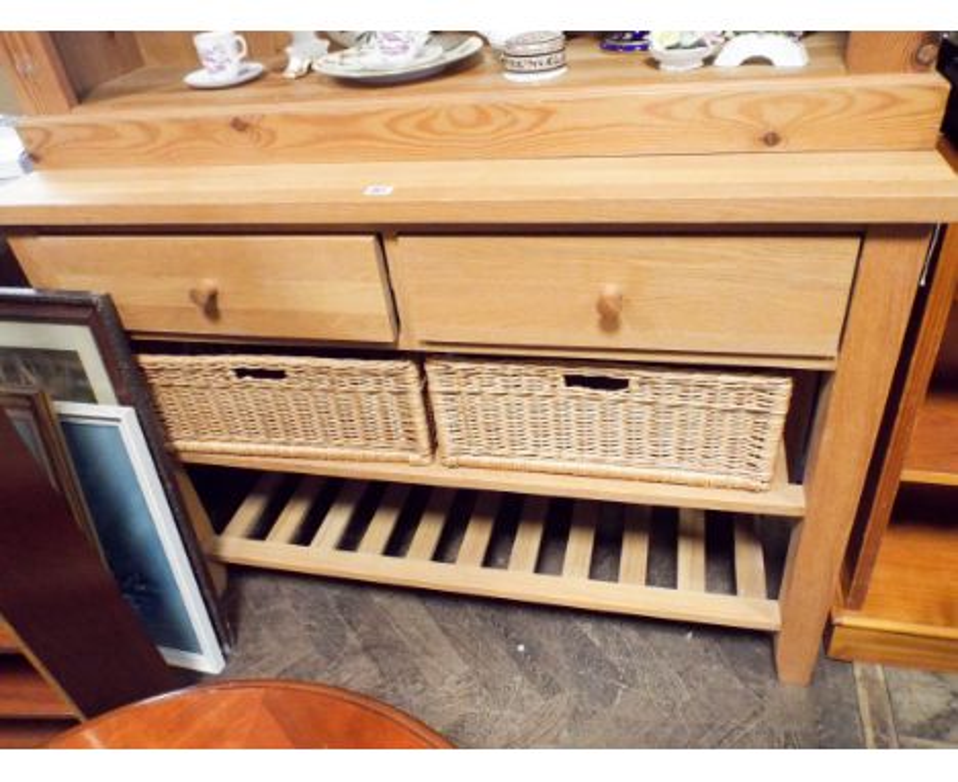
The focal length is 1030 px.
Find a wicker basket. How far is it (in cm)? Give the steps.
Position in the image: (611, 420)
Edge pixels: (434, 408), (778, 432)
Size in pixels = sqrt((778 - 434)^2 + (432 - 408)^2) = 345 px
True size ≈ 53.2 cm
Distance = focal length * true size / size in pixels = 1030 * 53.2 / 345 = 158.8 cm
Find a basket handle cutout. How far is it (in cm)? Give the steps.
Position in the image: (596, 381)
Edge pixels: (563, 379), (627, 383)
Size in pixels = sqrt((627 - 563)^2 + (383 - 379)^2) = 64 px
True size ≈ 11.1 cm
Distance = focal length * true size / size in pixels = 1030 * 11.1 / 64 = 178.6 cm
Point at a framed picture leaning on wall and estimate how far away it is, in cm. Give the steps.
Position in the image: (140, 531)
Edge pixels: (84, 404), (203, 672)
Size in pixels = sqrt((203 - 84)^2 + (672 - 404)^2) = 293 px
True size ≈ 51.1 cm
Distance = focal length * true size / size in pixels = 1030 * 51.1 / 293 = 179.6 cm
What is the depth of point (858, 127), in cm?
137.0
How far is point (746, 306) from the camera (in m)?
1.40
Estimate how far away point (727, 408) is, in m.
1.52
